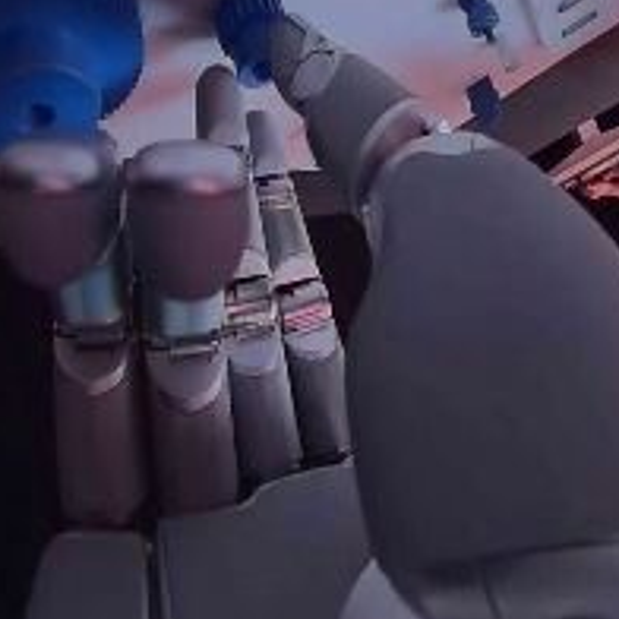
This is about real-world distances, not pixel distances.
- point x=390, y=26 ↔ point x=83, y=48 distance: 11.7 cm.
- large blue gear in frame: Y.
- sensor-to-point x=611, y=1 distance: 17.1 cm.
